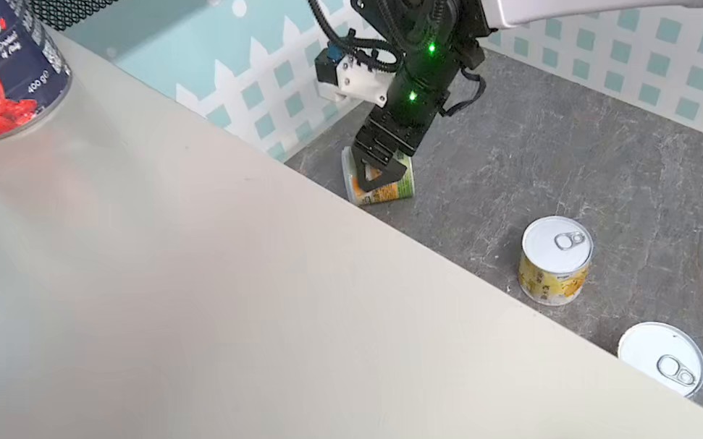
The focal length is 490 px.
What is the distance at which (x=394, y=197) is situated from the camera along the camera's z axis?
68.4cm

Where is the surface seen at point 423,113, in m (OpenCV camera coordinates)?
(0.084, -0.107, 0.546)

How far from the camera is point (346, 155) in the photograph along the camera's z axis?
2.112 feet

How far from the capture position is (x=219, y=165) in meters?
0.23

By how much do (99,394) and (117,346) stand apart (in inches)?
0.65

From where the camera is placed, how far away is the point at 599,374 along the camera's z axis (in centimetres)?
13.2

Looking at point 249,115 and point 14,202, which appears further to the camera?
point 249,115

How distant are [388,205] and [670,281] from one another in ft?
1.20

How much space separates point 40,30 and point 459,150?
0.55m

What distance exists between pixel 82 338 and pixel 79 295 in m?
0.02

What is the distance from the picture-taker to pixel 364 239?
7.24 inches

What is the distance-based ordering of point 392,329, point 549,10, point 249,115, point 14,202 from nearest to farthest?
point 392,329 → point 14,202 → point 549,10 → point 249,115

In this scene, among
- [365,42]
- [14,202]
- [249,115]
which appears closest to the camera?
[14,202]

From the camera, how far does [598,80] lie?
795 mm

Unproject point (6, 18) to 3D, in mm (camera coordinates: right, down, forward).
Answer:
(-158, -85, 259)

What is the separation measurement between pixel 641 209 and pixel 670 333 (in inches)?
8.51

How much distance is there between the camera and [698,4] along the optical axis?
0.965ft

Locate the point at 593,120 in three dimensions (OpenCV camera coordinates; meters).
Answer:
(0.367, -0.138, 0.710)

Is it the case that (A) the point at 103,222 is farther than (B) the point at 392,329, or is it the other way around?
(A) the point at 103,222

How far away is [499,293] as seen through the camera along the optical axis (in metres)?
0.16

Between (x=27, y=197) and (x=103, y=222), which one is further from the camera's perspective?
(x=27, y=197)

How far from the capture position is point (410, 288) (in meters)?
0.17

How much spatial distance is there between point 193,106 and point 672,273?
636mm
